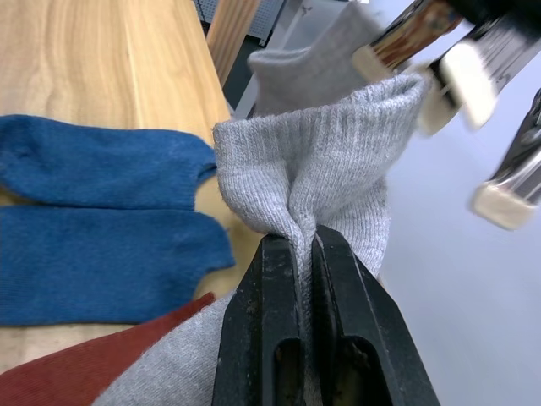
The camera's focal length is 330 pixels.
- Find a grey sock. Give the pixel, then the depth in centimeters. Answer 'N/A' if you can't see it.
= x=325, y=169, 9.3 cm
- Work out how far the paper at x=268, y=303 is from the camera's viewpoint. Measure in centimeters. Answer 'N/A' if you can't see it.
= N/A
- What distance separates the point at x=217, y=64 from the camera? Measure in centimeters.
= 46.6
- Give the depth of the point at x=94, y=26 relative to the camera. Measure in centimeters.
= 35.5
